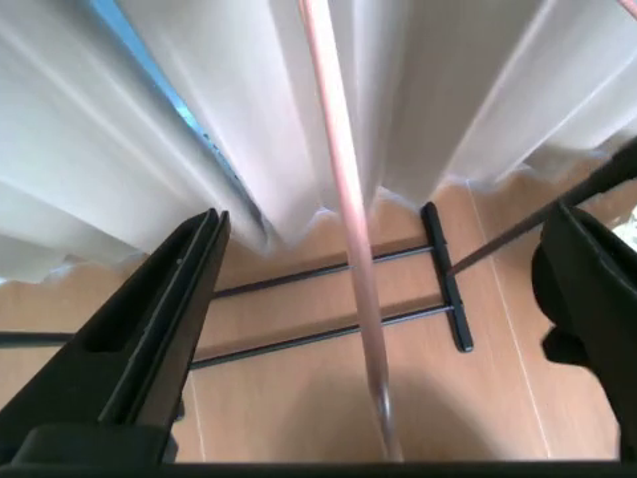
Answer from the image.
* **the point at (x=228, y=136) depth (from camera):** 22.6 in
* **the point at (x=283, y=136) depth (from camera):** 27.2 in
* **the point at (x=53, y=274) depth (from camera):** 49.4 in
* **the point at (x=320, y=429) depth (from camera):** 42.6 in
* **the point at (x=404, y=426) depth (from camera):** 41.7 in
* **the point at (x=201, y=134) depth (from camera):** 23.3 in
